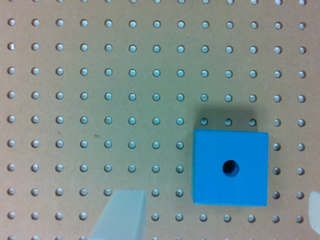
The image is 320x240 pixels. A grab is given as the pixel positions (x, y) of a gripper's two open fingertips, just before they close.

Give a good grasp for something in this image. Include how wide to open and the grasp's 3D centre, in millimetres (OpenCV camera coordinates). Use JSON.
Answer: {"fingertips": [[182, 162], [270, 165]], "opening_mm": 90, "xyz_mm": [67, 46, 317]}

